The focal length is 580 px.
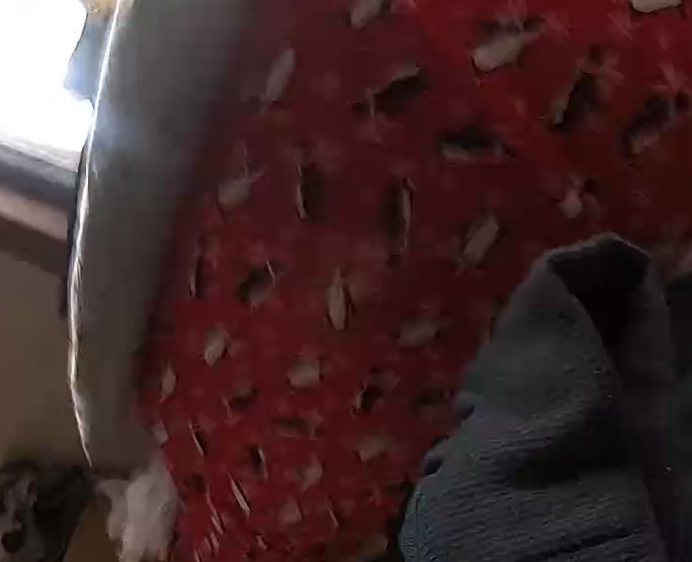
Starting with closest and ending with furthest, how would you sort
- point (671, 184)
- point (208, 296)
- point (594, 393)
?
point (594, 393) → point (671, 184) → point (208, 296)

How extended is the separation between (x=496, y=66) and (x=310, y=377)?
0.305m

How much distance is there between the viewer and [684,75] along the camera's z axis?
305 mm

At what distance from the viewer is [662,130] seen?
0.328 m

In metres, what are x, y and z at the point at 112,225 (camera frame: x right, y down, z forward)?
(-0.186, -0.053, 0.441)

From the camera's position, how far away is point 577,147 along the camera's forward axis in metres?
0.354

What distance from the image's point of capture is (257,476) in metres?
0.603

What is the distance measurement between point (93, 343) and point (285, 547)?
1.156ft

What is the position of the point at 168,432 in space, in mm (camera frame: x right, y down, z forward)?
(-196, 153, 598)

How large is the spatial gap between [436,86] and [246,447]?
399 mm

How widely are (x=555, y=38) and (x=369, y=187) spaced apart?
162mm

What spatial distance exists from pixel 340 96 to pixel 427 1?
0.085 m

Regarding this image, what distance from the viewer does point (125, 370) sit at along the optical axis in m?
0.541

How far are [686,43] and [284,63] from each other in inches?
9.85

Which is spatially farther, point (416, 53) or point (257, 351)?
point (257, 351)

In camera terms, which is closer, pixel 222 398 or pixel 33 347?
pixel 222 398

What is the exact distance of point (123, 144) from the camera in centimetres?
40.4

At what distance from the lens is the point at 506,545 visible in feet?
0.302

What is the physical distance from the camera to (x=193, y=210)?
0.445 m

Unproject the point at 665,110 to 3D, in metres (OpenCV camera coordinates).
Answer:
(0.192, -0.120, 0.321)

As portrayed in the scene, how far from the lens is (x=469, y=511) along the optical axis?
10.0cm

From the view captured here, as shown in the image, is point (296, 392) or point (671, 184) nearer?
point (671, 184)

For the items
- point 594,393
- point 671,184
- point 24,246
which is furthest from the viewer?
point 24,246
